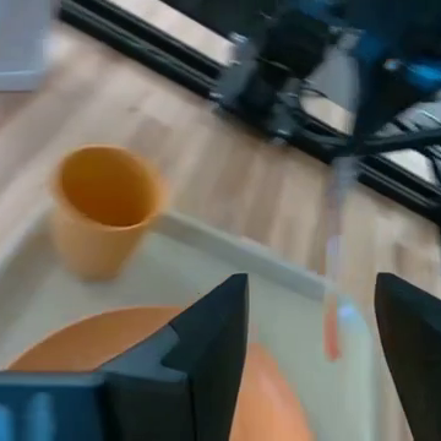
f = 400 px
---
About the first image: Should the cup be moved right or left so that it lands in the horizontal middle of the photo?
right
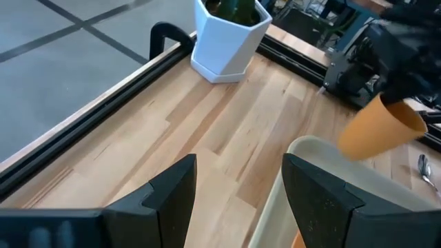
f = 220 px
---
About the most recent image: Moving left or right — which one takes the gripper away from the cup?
left
